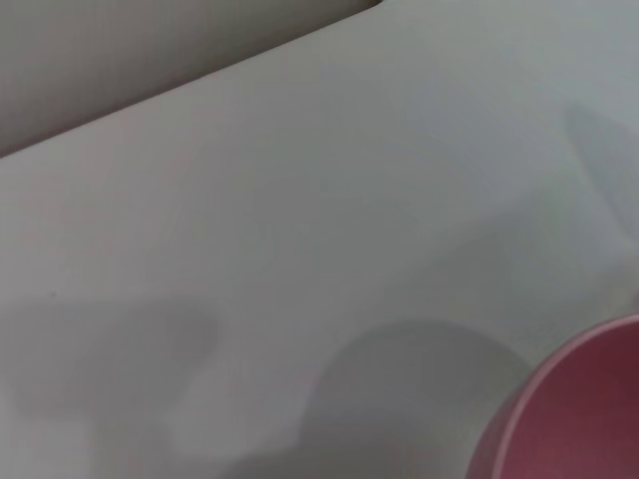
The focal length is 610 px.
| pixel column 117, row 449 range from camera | 0.267m |
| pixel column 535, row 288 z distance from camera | 0.351m |
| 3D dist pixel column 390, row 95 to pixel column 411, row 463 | 0.235m |
